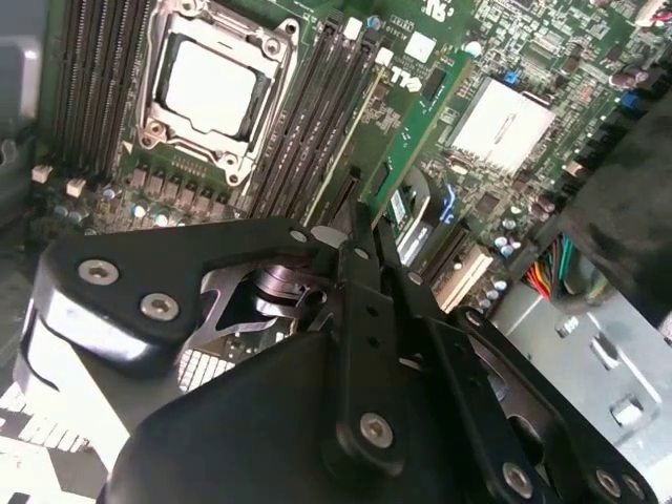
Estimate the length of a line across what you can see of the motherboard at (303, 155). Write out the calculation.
Real size ≈ 33.9 cm
Endpoints: (37, 155), (595, 155)
Size in pixels = 595 − 37 = 558 px
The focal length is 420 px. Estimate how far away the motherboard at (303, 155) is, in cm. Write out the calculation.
Distance = focal length × real size ÷ size in pixels = 420 × 33.9 ÷ 558 = 25.5 cm
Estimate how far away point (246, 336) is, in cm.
30.9
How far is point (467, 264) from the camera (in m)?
0.283
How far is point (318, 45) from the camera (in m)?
0.222
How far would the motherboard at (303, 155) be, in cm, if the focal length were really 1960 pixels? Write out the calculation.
Distance = focal length × real size ÷ size in pixels = 1960 × 33.9 ÷ 558 = 119.1 cm
